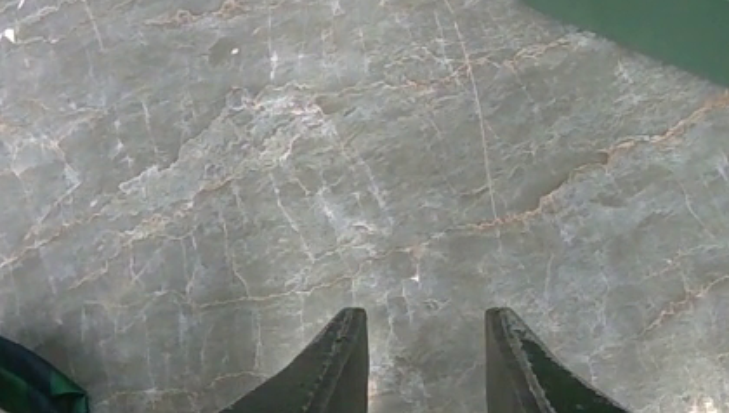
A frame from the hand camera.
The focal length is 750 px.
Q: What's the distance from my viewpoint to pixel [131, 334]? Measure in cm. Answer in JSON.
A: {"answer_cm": 31.9}
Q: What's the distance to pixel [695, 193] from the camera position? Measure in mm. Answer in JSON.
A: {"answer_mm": 255}
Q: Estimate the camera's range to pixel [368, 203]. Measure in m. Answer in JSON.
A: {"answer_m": 0.295}
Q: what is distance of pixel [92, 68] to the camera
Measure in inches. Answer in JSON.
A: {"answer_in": 14.0}
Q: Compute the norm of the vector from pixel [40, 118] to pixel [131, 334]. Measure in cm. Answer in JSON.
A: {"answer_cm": 11.3}
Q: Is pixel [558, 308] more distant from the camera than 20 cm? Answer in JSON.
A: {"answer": true}
